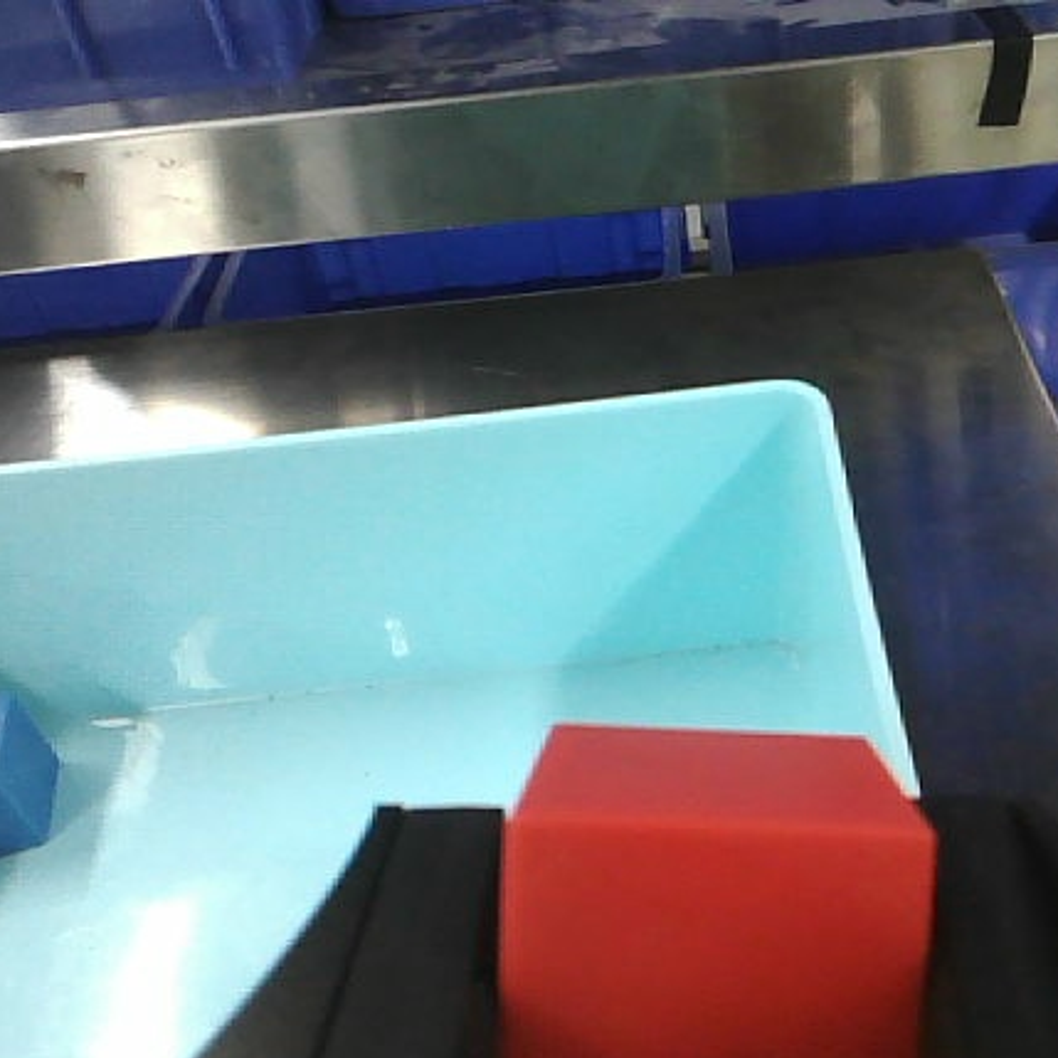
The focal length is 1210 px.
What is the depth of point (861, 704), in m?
0.286
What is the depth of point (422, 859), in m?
0.098
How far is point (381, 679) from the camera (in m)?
0.407
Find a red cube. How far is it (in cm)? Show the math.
Location: (718, 889)
Opposite edges: (501, 954), (926, 954)
Size in the image = 926 - 501 = 425 px
Actual size: about 3.3 cm
Depth = focal length * actual size / size in the image = 1210 * 3.3 / 425 = 9.4 cm
